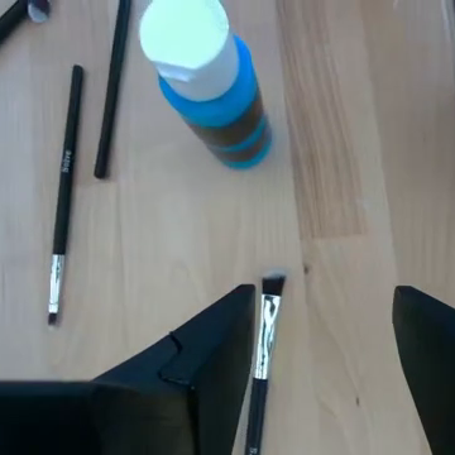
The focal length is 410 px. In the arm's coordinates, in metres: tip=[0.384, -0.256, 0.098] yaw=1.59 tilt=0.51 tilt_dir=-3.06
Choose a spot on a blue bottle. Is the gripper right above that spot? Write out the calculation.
Blue bottle: at (199, 54)
Spot straight below the gripper: (313, 300)
Gap right in the image ≈ -0.036 m
Gap up in the image ≈ 0.070 m
Image right, in the arm's axes = (cos(yaw), sin(yaw)) = (cos(1.59), sin(1.59)) = (-0.019, 1.000)
Image up, in the arm's axes = (-sin(yaw), cos(yaw)) = (-1.000, -0.019)
Move = gap right × image right + gap up × image up = -0.036 × (-0.019, 1.000) + 0.070 × (-1.000, -0.019) = (-0.069, -0.037) m
Goal = tip + move = (0.384, -0.256) + (-0.069, -0.037) = (0.315, -0.293) m
Distance to move = √((-0.069)² + (-0.037)²) = 0.078 m
Lined up (within 0.02 m)? 0.078 ≥ 0.02, so no
